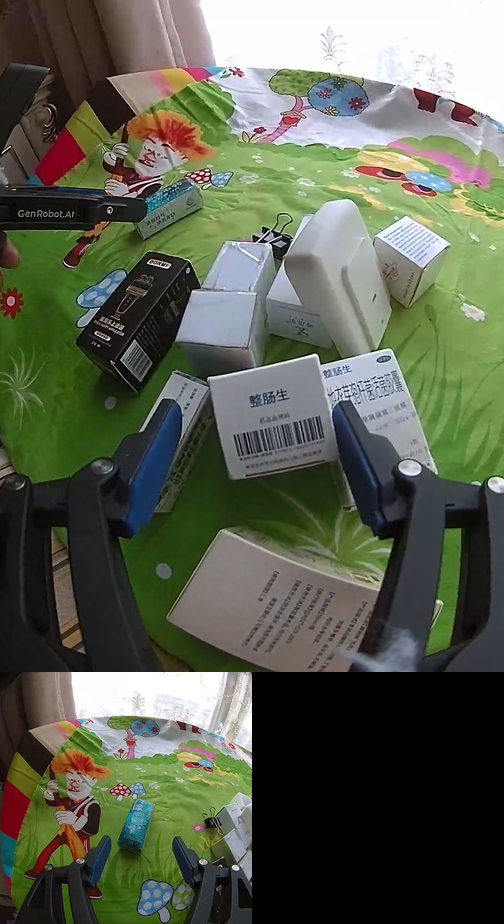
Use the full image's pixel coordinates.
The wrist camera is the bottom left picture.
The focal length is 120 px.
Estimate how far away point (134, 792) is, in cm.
21.6
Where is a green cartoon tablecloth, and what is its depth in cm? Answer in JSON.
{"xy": [182, 792], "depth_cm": 22.3}
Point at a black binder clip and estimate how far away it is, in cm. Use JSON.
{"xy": [212, 822], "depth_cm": 16.6}
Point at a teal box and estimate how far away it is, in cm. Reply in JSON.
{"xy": [136, 827], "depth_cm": 14.6}
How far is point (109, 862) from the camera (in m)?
0.143
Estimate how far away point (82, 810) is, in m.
0.184
